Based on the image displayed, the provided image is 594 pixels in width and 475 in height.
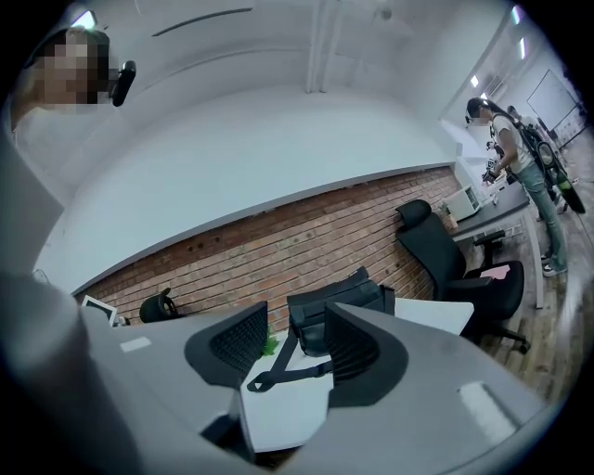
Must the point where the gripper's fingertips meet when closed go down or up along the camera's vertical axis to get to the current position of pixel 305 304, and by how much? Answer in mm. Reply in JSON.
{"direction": "down", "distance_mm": 177}

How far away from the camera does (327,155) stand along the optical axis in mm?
867

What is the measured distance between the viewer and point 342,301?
392mm

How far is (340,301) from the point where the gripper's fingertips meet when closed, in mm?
353

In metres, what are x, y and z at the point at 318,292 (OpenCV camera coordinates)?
(0.077, 0.199, 0.461)

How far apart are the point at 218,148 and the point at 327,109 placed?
1.10 metres

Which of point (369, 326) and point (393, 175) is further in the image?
point (393, 175)

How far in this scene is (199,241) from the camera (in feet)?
2.52

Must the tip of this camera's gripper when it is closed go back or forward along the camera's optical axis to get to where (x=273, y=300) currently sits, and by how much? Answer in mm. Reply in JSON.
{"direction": "forward", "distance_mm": 603}

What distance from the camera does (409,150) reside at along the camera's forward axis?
102.3cm

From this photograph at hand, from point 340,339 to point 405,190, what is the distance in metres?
1.41

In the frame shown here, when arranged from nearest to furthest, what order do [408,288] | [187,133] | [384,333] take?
1. [384,333]
2. [408,288]
3. [187,133]

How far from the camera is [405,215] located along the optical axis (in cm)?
79.3

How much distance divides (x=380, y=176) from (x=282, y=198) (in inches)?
31.51

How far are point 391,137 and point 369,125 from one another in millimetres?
239

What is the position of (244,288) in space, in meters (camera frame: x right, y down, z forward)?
(-0.284, 0.295, 0.714)

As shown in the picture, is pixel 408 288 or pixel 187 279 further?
pixel 408 288

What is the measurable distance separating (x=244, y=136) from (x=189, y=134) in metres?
0.53

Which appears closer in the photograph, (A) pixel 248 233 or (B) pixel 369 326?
(B) pixel 369 326

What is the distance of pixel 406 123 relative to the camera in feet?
4.05

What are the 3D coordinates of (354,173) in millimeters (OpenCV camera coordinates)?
(374, -399, 833)

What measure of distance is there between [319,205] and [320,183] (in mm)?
159

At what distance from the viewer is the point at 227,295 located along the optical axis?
69.5 centimetres

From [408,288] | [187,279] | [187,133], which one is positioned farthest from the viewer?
[187,133]

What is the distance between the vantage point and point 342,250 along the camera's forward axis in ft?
2.70

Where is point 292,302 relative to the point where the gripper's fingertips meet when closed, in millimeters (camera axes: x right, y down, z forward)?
(-6, 182, 352)

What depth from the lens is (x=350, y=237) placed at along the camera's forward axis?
0.85m
